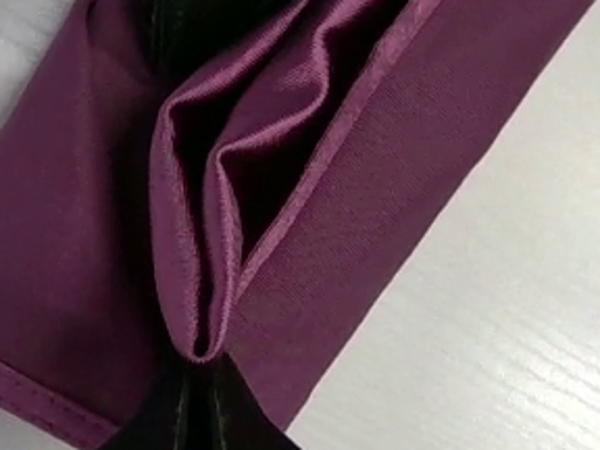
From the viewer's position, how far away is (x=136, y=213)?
165 millimetres

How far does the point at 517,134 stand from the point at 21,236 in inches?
5.01

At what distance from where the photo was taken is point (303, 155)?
6.56 inches

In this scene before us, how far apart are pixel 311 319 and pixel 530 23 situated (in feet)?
0.28

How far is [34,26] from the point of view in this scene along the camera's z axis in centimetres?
16.9

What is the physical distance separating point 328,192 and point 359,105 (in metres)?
0.02

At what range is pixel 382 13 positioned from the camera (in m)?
0.17

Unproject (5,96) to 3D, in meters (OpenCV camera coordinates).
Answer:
(-0.062, -0.027, 0.168)

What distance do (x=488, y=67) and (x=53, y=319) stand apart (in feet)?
0.36

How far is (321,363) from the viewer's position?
18.5 cm

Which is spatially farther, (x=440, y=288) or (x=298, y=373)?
(x=440, y=288)

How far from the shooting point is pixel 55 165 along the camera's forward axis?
6.30 inches

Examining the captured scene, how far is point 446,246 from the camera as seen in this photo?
0.696ft

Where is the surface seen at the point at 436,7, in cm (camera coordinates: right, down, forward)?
(2.8, -4.5, 17.8)

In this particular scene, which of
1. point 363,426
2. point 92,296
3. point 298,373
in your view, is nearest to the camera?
point 92,296

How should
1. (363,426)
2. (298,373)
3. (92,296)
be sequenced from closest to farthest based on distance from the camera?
1. (92,296)
2. (298,373)
3. (363,426)

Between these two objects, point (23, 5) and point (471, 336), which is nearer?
point (23, 5)

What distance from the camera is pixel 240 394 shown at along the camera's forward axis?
0.404 feet

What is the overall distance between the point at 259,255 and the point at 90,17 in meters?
0.06

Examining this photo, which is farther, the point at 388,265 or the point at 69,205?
the point at 388,265

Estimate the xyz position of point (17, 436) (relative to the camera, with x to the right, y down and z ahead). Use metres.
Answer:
(-0.063, 0.047, 0.175)

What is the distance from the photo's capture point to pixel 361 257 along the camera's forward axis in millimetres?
180

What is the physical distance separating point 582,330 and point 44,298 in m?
0.15
